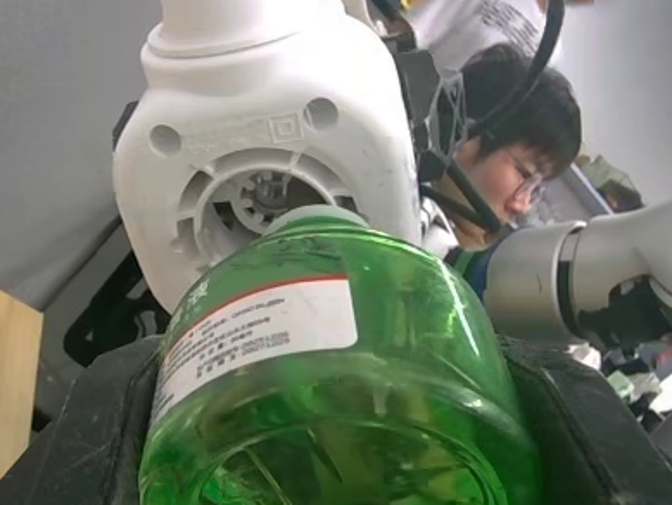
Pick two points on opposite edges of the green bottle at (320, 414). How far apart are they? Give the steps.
True span: about 3.9 cm
Opposite edges: (159, 387), (534, 451)
Span in pixels = sqrt((534 - 159)^2 + (451 - 387)^2) = 380 px
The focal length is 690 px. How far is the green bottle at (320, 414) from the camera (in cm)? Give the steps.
Distance from the camera = focal length * true span / span in pixels = 690 * 3.9 / 380 = 7.1 cm
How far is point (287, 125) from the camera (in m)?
0.107
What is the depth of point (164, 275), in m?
0.133
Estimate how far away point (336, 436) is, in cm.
6.6
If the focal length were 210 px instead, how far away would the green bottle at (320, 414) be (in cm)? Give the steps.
Distance from the camera = focal length * true span / span in pixels = 210 * 3.9 / 380 = 2.2 cm
